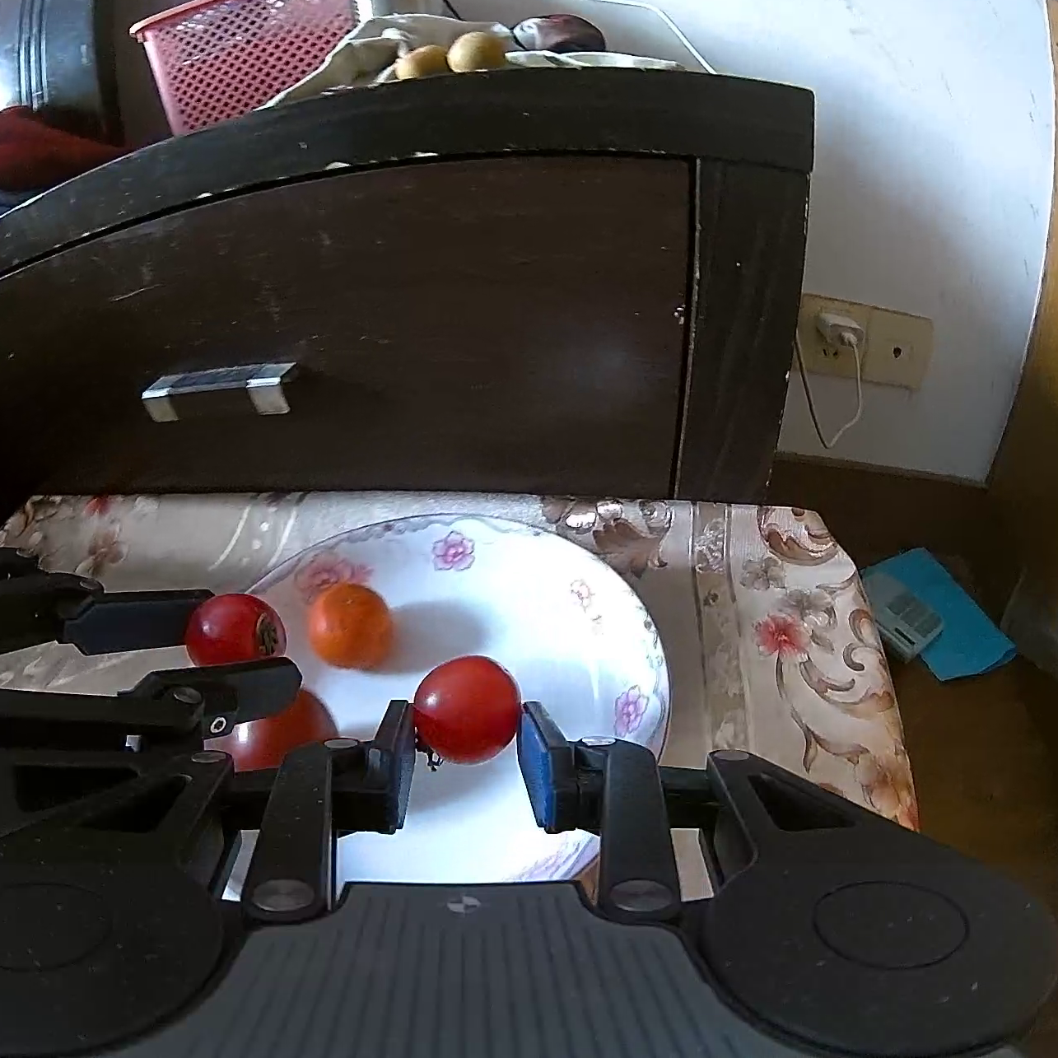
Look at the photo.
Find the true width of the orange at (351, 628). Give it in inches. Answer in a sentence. Measured across, the orange at (351, 628) comes to 1.3 in.
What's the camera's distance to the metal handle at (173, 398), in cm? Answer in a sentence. The range from the camera to the metal handle at (173, 398) is 28.6 cm.
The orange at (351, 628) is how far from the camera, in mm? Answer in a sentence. The range from the camera to the orange at (351, 628) is 235 mm.
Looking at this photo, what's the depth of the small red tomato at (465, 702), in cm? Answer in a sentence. The depth of the small red tomato at (465, 702) is 13.6 cm.
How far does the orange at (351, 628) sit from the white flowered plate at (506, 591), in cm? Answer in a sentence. A straight line from the white flowered plate at (506, 591) to the orange at (351, 628) would be 6.7 cm long.
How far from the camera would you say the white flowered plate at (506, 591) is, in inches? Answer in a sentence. Relative to the camera, the white flowered plate at (506, 591) sits at a depth of 10.1 in.
